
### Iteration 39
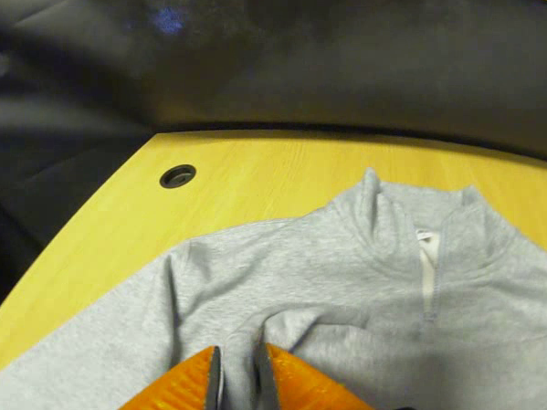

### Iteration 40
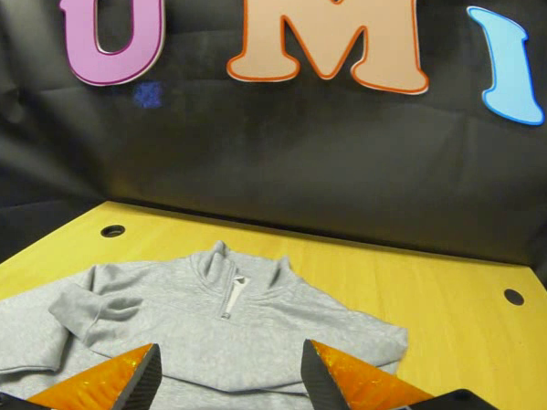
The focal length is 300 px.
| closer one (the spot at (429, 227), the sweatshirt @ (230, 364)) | sweatshirt @ (230, 364) |
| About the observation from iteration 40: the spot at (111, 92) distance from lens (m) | 0.50 |
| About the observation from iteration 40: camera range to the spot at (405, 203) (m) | 0.53 |
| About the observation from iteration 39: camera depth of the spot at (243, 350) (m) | 0.17 |
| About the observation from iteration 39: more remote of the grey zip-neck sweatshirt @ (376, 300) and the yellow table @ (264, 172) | yellow table |
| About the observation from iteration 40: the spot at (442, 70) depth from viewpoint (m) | 0.41 |
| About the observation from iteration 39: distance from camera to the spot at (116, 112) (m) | 0.42 |
